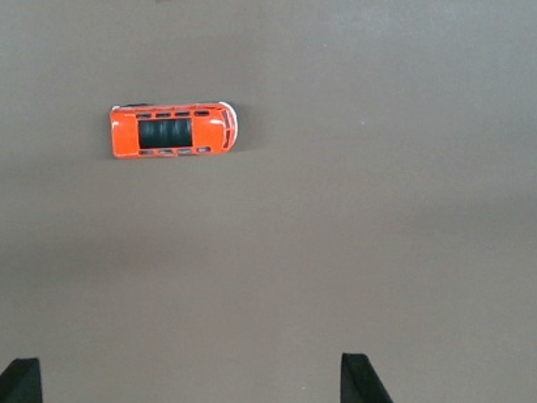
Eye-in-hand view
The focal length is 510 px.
(1) In the direction the gripper is pointing, how far off is the bus? Report lengths in cm.
Solution: ~32.2cm
(2) Which one, up or down in the camera frame, makes the tool point straight at the bus?
Solution: up
(3) Is the gripper more to the left than the bus is?
Solution: no
